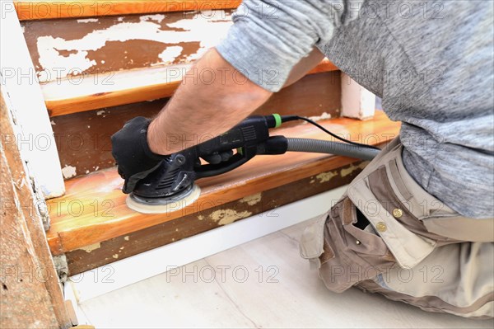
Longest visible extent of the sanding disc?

0.15 meters

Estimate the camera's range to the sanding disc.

1.21 meters

